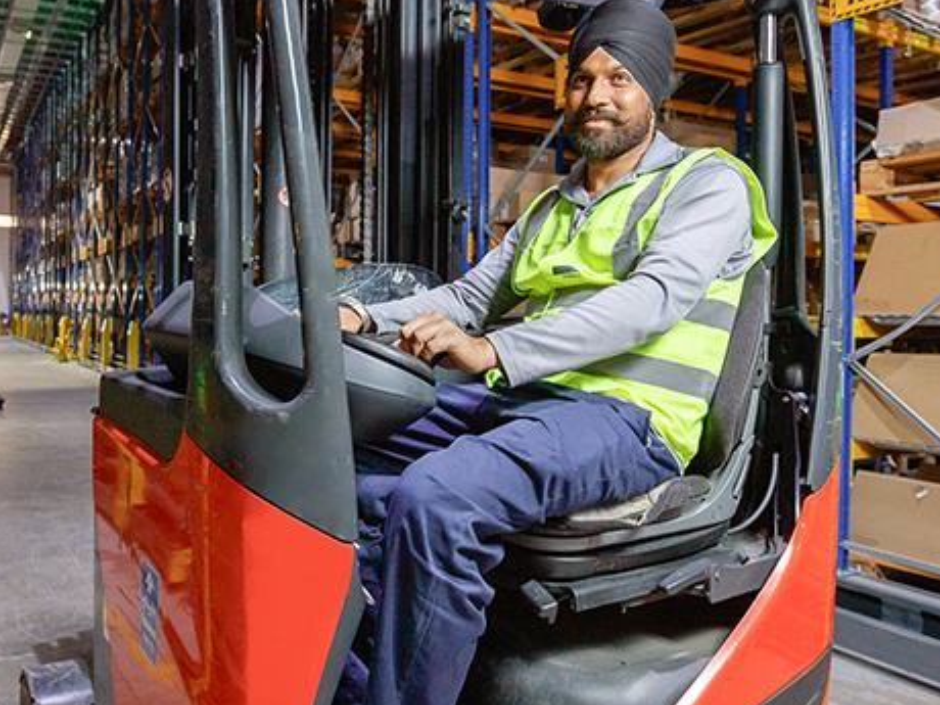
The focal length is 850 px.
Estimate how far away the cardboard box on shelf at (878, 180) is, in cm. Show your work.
Edges: (876, 159), (876, 196)
Real size: about 19.0 cm
Size in the image = 196 - 159 = 37 px
Distance from the camera = focal length * real size / size in the image = 850 * 19.0 / 37 = 436.5 cm
